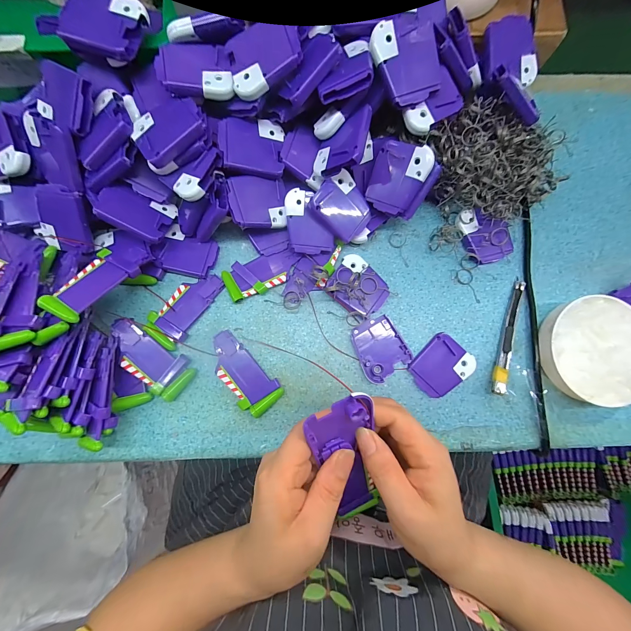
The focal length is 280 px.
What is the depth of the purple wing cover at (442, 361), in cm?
29.9
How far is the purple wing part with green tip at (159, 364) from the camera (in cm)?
28.8
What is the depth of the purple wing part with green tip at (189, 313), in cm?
29.9
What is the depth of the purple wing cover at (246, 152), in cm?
26.9
